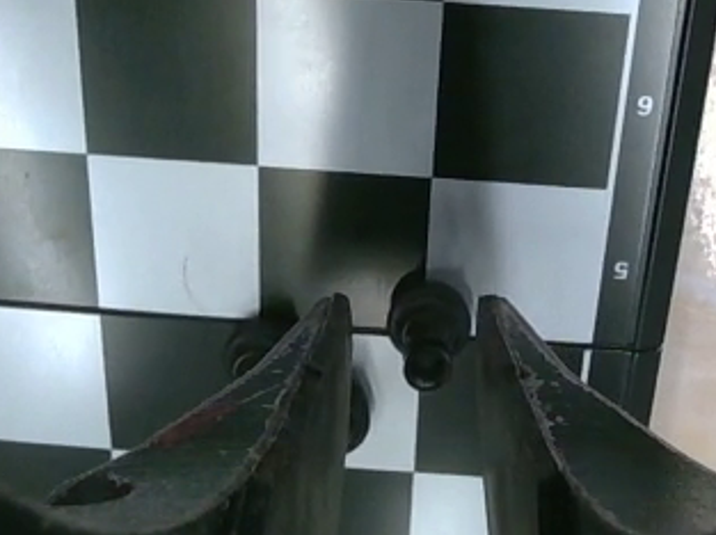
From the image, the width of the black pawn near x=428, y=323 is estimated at 0.014 m.
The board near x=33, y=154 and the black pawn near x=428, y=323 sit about 0.079 m from each other.
